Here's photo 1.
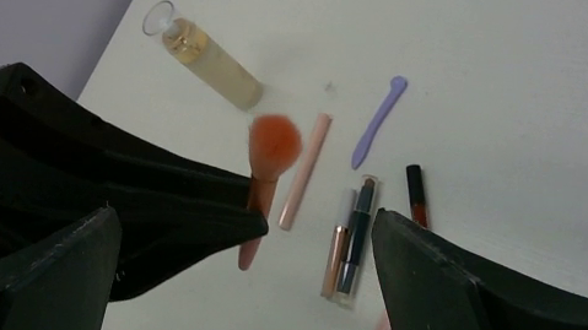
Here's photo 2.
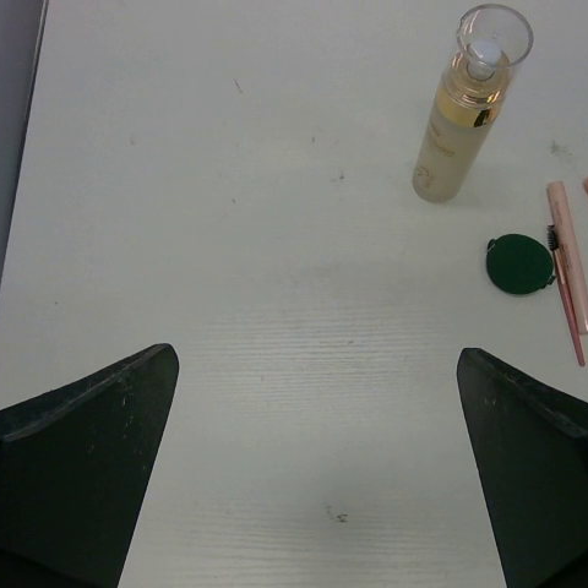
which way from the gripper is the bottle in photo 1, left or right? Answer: left
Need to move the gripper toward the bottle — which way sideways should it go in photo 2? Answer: right
